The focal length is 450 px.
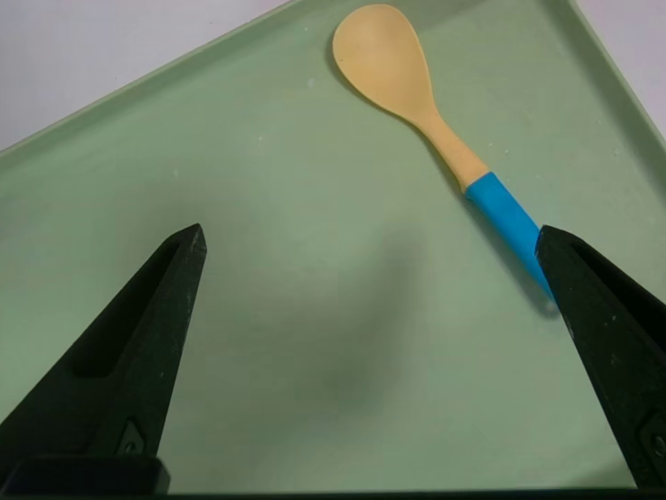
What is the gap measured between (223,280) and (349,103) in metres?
0.110

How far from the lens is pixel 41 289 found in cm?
23.3

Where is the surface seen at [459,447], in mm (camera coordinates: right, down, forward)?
(56, 87, 196)

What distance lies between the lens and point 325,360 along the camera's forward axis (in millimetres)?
209

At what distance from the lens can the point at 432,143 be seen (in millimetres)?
215

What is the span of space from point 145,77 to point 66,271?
10.9cm

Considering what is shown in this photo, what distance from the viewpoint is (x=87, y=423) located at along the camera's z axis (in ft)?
0.216

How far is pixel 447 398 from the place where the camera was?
20.0 centimetres

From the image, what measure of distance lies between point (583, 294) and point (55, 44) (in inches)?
11.90

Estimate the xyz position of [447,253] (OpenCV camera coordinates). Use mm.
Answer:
(54, 1, 210)

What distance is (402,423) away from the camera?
201mm

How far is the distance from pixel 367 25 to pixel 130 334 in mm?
197

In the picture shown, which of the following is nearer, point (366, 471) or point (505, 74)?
point (366, 471)

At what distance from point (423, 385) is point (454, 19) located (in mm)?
182

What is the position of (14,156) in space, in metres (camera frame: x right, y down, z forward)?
(-0.171, -0.050, 0.240)

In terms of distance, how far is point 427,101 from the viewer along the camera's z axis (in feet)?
0.716

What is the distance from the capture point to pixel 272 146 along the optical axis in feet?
0.753

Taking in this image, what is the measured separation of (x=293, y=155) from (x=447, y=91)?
8.3 centimetres

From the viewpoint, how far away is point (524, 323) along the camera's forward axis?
0.658ft

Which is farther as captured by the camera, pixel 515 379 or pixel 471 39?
pixel 471 39
